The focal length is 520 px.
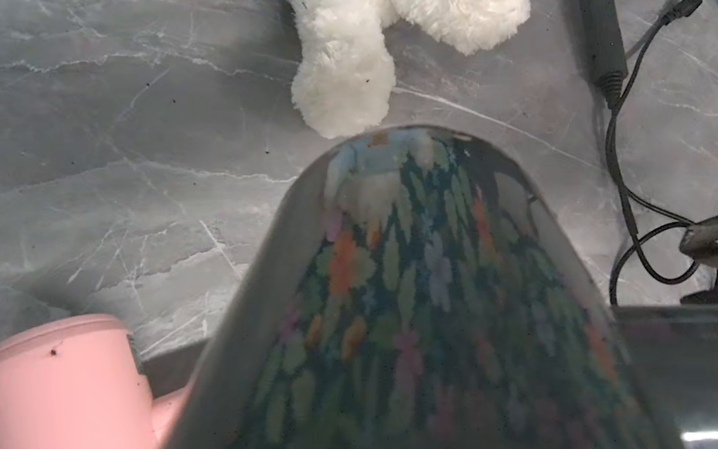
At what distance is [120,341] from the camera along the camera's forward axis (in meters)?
0.31

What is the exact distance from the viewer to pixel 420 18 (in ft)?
1.25

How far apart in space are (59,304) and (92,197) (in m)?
0.07

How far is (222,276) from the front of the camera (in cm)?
37.8

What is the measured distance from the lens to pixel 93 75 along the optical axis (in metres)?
0.41

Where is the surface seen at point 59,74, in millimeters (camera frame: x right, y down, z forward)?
(-205, -98, 404)

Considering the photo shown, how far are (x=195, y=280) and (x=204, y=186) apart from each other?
65 mm

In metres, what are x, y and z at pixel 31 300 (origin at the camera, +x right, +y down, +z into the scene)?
(-0.197, 0.045, 0.353)

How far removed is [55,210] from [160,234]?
64mm

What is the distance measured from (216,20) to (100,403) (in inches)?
11.17

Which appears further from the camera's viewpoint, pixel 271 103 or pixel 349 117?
pixel 271 103

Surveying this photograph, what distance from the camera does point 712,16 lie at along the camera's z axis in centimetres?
57.7

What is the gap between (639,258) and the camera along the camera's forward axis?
1.459 feet

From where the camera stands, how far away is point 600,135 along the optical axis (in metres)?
0.48

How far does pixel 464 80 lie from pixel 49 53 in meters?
0.32

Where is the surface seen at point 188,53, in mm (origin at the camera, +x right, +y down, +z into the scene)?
(-126, -123, 427)

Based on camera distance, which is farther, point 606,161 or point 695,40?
point 695,40

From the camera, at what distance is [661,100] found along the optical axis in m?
0.51

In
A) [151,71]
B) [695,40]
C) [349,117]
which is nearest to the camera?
[349,117]

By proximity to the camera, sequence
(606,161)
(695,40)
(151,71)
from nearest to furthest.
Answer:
(151,71) < (606,161) < (695,40)

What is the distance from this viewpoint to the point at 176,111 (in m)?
0.41

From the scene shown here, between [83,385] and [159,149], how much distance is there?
0.17 m

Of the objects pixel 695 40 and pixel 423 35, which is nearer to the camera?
pixel 423 35
